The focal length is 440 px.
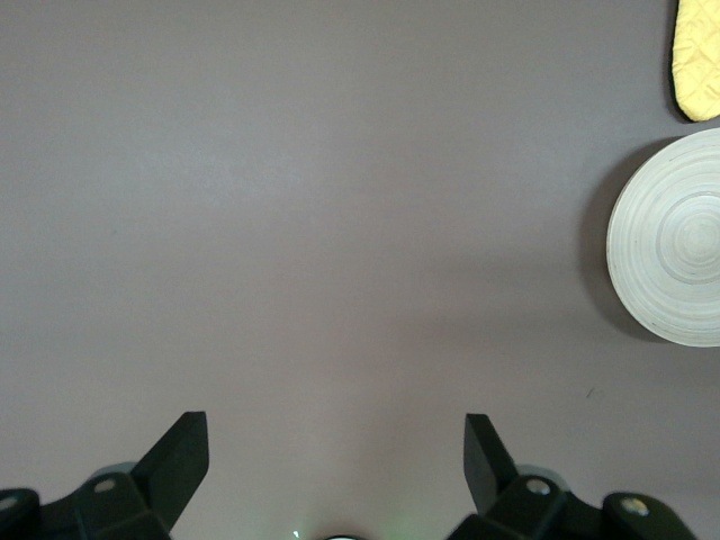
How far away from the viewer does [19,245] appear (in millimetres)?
636

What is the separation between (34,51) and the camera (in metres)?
0.597

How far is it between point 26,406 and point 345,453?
50.3cm

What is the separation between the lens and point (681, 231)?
61.1 centimetres

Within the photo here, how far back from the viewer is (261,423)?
67.7 cm

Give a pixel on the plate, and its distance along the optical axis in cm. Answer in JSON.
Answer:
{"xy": [673, 253], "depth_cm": 61.6}

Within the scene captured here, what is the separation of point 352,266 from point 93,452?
1.669 feet

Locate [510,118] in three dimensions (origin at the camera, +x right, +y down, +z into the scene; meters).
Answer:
(0.205, -0.219, 0.607)

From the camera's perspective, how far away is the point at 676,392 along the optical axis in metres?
0.667

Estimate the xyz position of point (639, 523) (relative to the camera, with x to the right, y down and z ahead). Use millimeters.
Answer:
(59, 53, 92)

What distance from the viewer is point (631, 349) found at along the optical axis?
0.658 metres

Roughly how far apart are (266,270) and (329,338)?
0.137m

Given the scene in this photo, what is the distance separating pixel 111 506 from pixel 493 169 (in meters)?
0.608

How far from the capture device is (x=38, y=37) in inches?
23.39

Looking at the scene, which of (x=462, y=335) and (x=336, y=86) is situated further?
(x=462, y=335)

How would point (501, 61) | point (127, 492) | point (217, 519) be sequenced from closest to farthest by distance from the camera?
point (127, 492) < point (501, 61) < point (217, 519)

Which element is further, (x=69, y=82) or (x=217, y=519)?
(x=217, y=519)

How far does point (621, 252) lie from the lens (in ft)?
1.976
